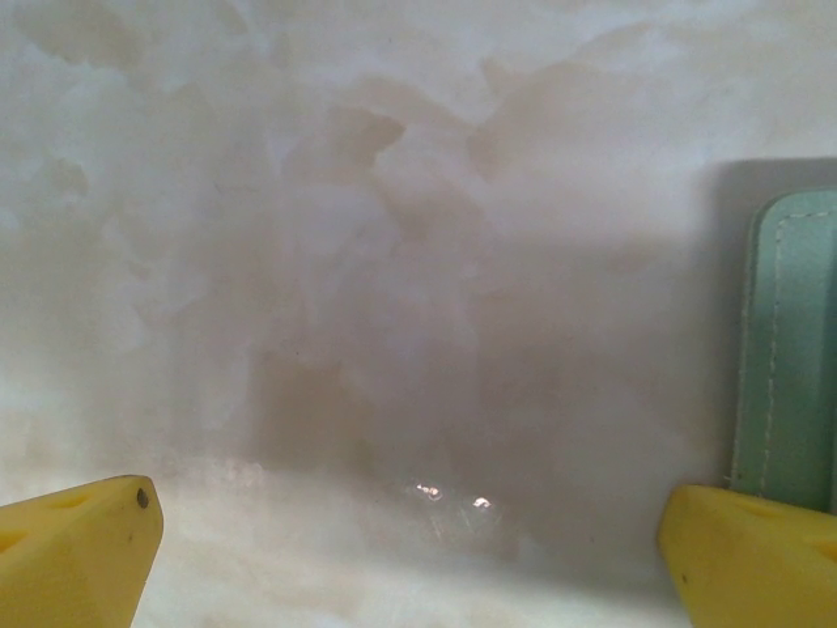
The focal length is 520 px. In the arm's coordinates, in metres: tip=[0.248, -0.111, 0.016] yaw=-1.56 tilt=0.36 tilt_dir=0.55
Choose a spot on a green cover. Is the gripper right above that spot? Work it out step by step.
Green cover: at (782, 461)
Going straight down, the gripper lands at: (422, 484)
Gap right in the picture ≈ 0.062 m
Gap up in the picture ≈ 0.011 m
Picture right, in the arm's axes = (cos(yaw), sin(yaw)) = (cos(-1.56), sin(-1.56)) = (0.011, -1.000)
Picture up, in the arm's axes = (-sin(yaw), cos(yaw)) = (1.000, 0.011)
Move = gap right · picture right + gap up · picture up = 0.062 · (0.011, -1.000) + 0.011 · (1.000, 0.011) = (0.012, -0.062) m
Goal = tip + move = (0.248, -0.111) + (0.012, -0.062) = (0.260, -0.173) m
Distance to move = √(0.012² + (-0.062)²) = 0.063 m
Lined up (within 0.02 m)? 0.063 ≥ 0.02, so no
